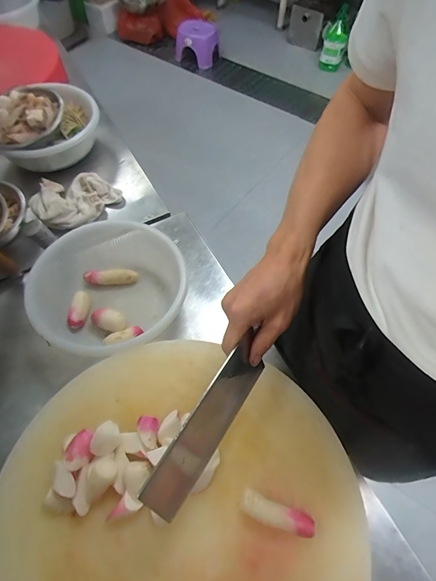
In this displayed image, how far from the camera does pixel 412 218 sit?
0.929ft

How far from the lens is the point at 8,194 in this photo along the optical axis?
0.730 m

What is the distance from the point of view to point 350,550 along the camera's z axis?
38.9cm

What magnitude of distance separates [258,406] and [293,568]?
6.70 inches

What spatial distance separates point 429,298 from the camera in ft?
0.889

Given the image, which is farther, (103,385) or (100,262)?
(100,262)

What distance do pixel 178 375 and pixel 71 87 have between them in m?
0.717

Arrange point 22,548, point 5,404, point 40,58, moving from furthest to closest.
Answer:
point 40,58 → point 5,404 → point 22,548

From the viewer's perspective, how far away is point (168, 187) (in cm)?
181.9

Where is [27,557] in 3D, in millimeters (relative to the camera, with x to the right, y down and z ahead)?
(-209, 292, 385)

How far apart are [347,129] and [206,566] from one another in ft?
1.700

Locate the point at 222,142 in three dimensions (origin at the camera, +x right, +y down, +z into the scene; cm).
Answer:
(2.5, -88.6, 210.5)

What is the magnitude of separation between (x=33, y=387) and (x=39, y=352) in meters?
0.056

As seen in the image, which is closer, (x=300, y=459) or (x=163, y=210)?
(x=300, y=459)

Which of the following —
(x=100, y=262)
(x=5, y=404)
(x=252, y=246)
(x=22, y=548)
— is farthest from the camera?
(x=252, y=246)

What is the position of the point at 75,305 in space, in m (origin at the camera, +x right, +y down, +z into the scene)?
(-0.238, 0.025, 0.588)

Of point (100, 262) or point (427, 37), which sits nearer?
point (427, 37)

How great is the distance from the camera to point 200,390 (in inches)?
19.09

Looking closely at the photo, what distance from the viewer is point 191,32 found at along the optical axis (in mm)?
2249

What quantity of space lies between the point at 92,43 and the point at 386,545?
2.829 m

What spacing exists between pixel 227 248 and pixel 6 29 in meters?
1.154

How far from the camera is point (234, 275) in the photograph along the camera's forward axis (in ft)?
5.914

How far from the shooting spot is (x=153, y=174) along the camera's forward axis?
184.8cm
